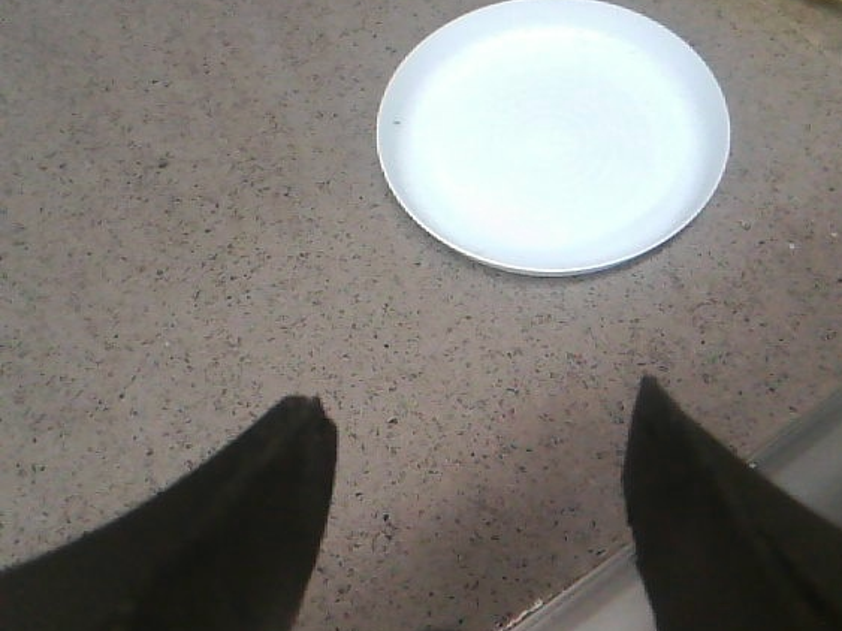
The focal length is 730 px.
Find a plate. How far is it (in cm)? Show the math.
Location: (554, 129)
Edge pixels: (377, 136), (729, 136)
Apparent size = 729 - 377 = 352 px
True size ~ 18.2 cm
Depth = focal length * true size / apparent size = 730 * 18.2 / 352 = 37.7 cm
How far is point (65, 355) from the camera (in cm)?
35.4
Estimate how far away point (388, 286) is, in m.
0.363
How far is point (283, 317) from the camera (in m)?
0.358
